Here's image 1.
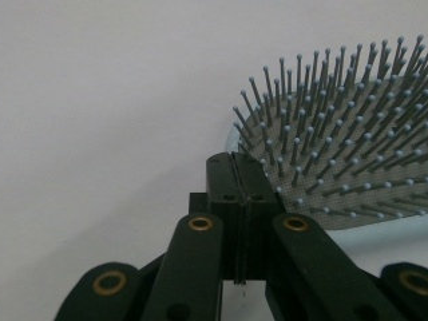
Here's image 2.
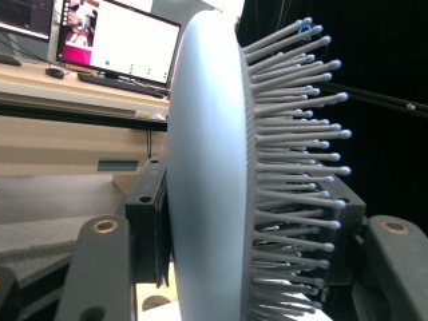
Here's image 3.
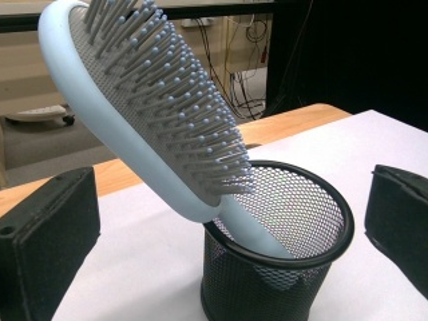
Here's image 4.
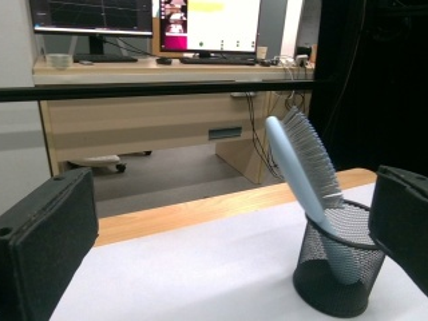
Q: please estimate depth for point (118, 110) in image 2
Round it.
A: 1.27 m
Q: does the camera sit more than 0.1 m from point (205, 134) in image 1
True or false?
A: true
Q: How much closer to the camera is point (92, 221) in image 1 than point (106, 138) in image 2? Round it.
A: 1.24 m
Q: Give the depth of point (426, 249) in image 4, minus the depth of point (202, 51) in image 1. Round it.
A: -0.09 m
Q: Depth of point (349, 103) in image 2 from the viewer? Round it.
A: 1.19 m
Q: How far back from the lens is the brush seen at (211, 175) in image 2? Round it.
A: 0.07 m
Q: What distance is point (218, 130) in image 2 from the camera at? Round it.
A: 0.07 m
